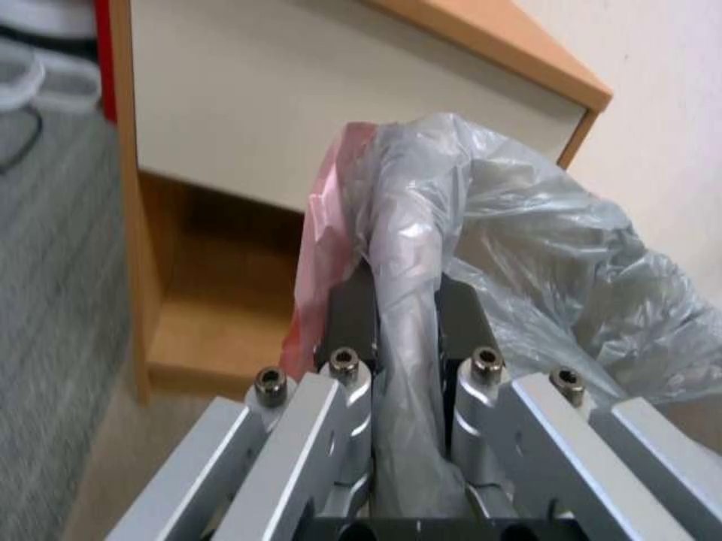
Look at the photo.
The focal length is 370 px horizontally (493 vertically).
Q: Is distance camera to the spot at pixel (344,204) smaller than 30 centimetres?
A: Yes
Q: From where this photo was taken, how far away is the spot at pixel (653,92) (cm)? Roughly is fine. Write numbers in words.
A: Seventy-three centimetres
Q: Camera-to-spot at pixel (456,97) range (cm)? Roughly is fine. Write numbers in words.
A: Thirty centimetres
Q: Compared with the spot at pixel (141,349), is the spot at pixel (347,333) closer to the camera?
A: Yes
